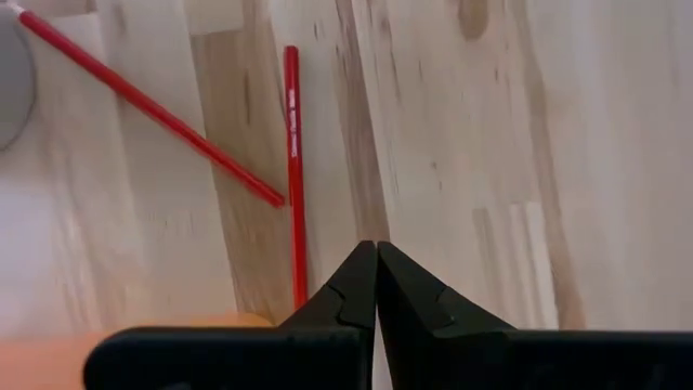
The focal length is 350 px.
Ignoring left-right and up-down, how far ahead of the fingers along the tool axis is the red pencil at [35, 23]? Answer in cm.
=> That'd be 9.9 cm.
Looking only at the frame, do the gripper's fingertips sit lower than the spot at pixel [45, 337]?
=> No.
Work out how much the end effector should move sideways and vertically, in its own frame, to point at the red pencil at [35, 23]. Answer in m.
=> It's 0.170 m left and 0.078 m up in the gripper's frame.
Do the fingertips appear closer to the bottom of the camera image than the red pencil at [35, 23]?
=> Yes.
